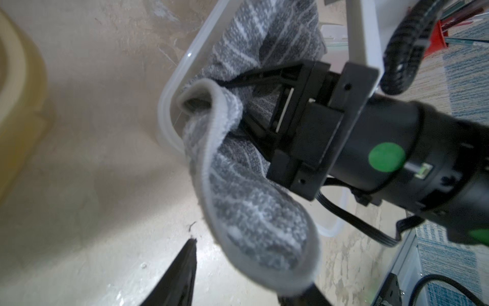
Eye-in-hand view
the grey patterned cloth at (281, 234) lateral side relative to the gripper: right
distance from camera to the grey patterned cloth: 6.4 cm
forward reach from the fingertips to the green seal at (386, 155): 1.7 cm
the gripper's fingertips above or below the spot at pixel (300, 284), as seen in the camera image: above
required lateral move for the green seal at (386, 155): right
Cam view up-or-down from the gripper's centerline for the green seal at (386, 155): up
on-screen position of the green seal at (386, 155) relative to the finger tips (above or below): above
